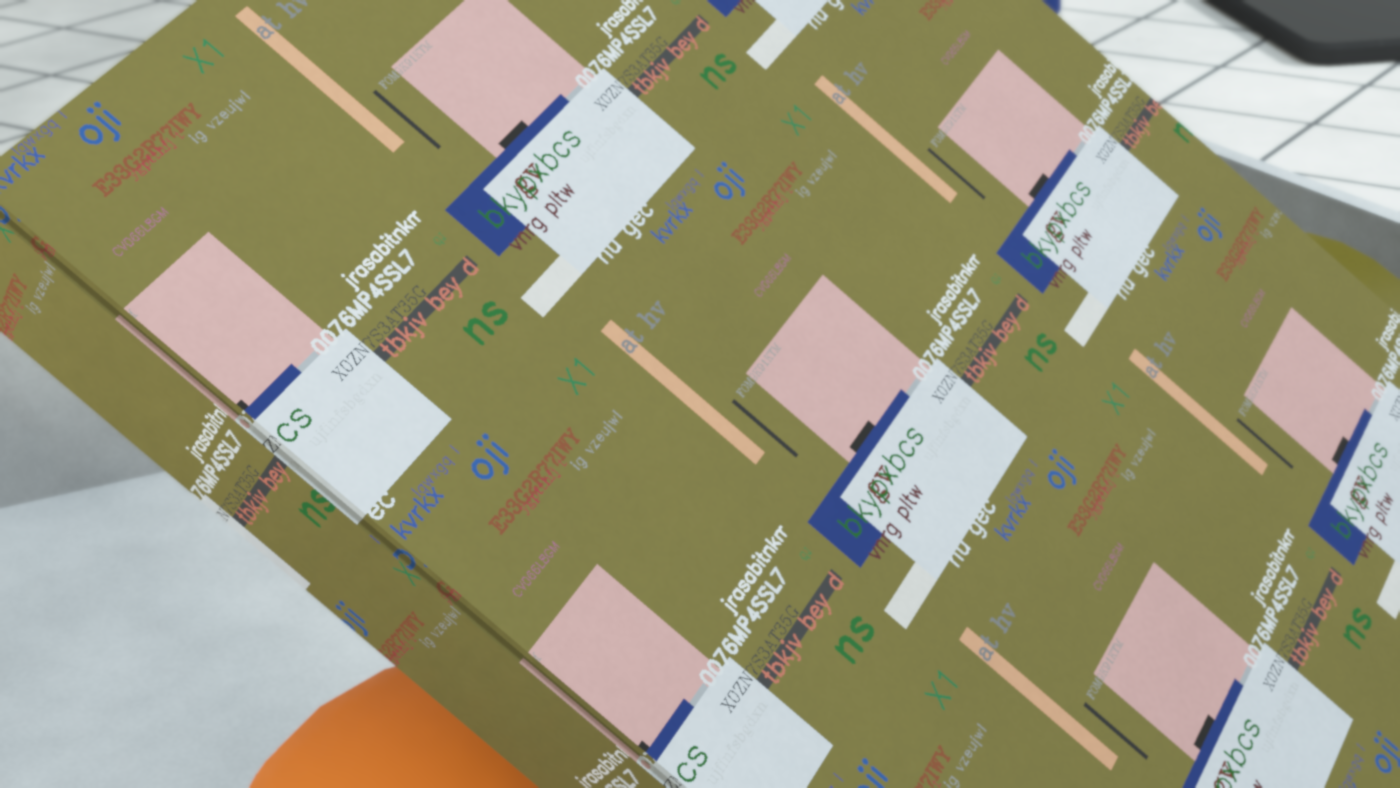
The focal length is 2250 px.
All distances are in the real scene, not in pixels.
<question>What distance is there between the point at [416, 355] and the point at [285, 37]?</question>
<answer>Approximately 0.041 m.</answer>
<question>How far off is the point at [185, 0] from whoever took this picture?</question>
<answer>That's 0.935 m.</answer>
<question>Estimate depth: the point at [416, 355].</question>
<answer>Approximately 0.242 m.</answer>
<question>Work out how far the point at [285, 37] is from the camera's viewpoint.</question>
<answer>0.254 m, roughly.</answer>
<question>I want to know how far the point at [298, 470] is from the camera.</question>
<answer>Roughly 0.230 m.</answer>
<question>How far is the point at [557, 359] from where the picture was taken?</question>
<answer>I'd say 0.250 m.</answer>
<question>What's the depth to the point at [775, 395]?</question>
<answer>Depth: 0.262 m.</answer>
